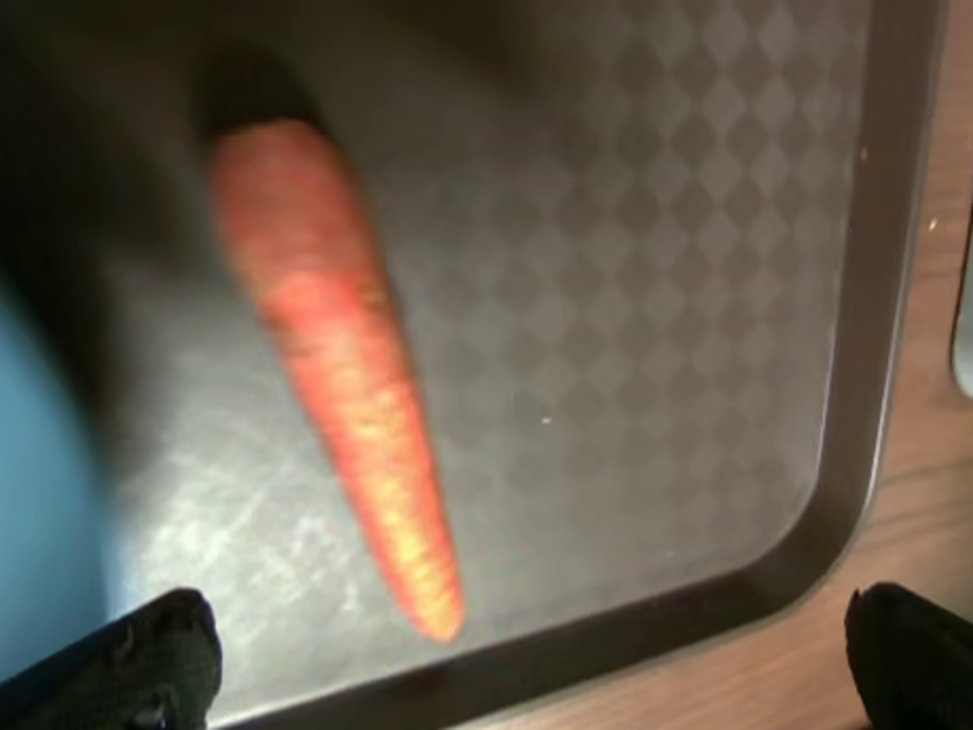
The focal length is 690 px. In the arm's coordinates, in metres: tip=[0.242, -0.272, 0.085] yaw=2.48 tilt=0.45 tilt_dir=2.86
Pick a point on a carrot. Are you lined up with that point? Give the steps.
Carrot: at (284, 193)
Going straight down, the gripper lands at: (401, 452)
Offset right in the image ≈ -0.021 m
Offset up in the image ≈ 0.056 m
Image right, in the arm's axes = (cos(yaw), sin(yaw)) = (cos(2.48), sin(2.48)) = (-0.789, 0.614)
Image up, in the arm's axes = (-sin(yaw), cos(yaw)) = (-0.614, -0.789)
Move = offset right × image right + offset up × image up = -0.021 × (-0.789, 0.614) + 0.056 × (-0.614, -0.789) = (-0.018, -0.057) m
Target = tip + move = (0.242, -0.272) + (-0.018, -0.057) = (0.224, -0.329) m
Length of the move = √((-0.018)² + (-0.057)²) = 0.060 m
Lined up (within 0.02 m)? 0.060 ≥ 0.02, so no
